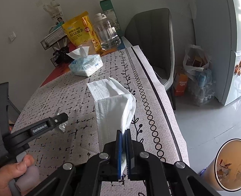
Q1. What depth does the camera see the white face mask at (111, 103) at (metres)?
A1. The camera is 0.148 metres from the white face mask at (111, 103).

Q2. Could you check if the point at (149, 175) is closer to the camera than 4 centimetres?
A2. no

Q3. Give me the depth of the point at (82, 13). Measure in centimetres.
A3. The point at (82, 13) sits about 54.5 centimetres away.

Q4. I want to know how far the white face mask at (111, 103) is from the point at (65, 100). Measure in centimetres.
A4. The distance is about 27.1 centimetres.

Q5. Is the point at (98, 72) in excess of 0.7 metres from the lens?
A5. no

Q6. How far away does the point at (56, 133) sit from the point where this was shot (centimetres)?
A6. The camera is 25.4 centimetres from the point at (56, 133).

